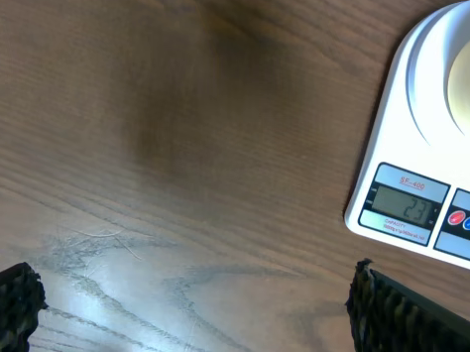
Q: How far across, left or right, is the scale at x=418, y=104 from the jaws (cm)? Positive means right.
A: +17.3
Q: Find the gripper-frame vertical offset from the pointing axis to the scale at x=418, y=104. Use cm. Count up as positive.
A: +1.1
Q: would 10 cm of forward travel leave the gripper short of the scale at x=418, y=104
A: Yes.
